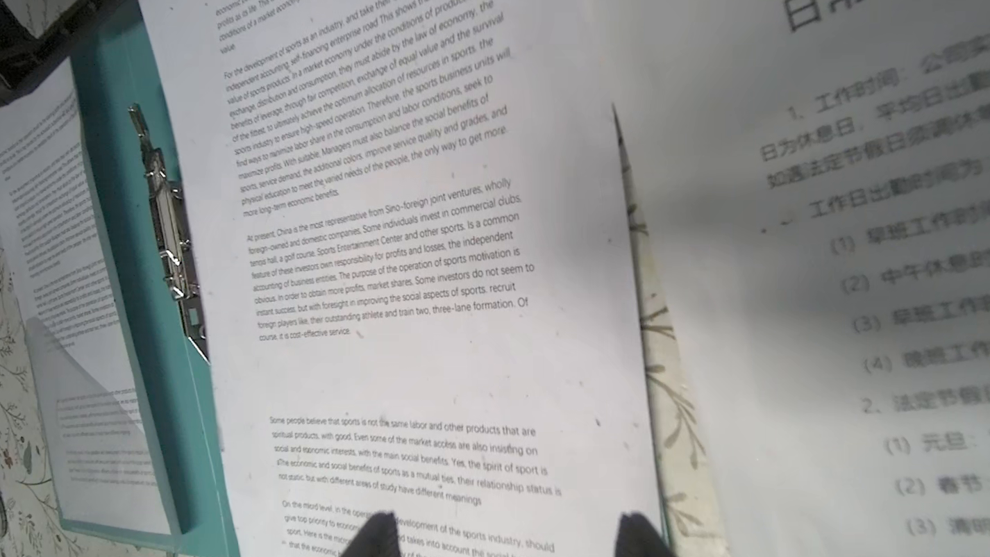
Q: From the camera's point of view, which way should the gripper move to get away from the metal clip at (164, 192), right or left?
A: Right.
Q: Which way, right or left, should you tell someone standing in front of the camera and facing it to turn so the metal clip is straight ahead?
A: Right.
